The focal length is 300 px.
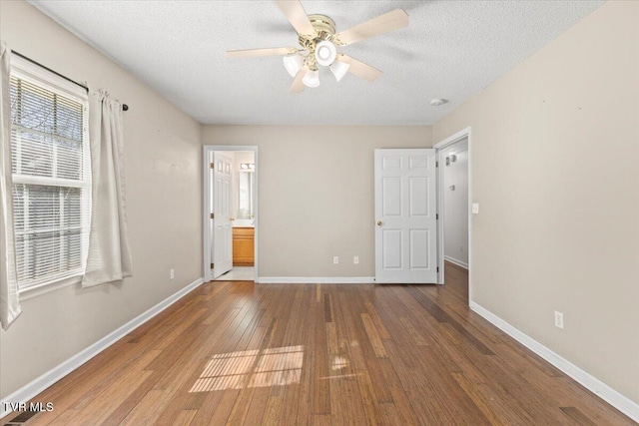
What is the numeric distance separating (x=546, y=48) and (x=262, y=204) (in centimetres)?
375

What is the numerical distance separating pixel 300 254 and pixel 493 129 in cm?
307

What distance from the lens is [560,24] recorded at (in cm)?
212

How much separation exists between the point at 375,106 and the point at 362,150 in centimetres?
95

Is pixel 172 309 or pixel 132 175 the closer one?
pixel 132 175

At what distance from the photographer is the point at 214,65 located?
2.72m

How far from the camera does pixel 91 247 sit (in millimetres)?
2354

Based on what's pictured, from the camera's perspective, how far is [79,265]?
2316 millimetres

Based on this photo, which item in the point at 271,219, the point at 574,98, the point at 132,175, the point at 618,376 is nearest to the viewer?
the point at 618,376

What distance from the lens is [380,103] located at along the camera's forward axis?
3725mm

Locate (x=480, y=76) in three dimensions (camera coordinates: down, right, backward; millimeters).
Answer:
(-1370, 1614, -2963)

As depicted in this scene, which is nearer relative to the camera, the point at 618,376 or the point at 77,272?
the point at 618,376

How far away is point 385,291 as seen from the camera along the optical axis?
4.21 meters

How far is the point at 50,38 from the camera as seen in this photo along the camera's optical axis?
6.72 ft

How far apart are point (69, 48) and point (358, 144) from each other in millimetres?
3527

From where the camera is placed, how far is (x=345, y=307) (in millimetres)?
3523

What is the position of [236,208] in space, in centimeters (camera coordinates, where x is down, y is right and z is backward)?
(-11, -185, -655)

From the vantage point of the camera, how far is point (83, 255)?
2352 millimetres

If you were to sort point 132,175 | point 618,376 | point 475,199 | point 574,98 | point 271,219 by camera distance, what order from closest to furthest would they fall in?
point 618,376, point 574,98, point 132,175, point 475,199, point 271,219

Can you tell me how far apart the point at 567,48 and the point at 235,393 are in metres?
3.37

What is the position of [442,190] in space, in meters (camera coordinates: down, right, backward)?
(-0.36, 1.92, -4.61)

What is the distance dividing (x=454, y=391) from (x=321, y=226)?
3.04m
